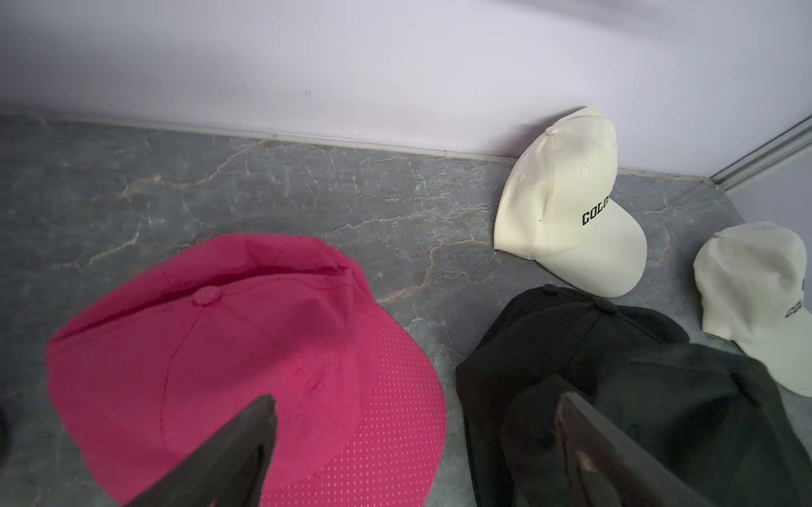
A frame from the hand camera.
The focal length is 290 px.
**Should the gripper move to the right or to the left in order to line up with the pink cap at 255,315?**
left

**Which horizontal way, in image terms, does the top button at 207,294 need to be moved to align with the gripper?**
right

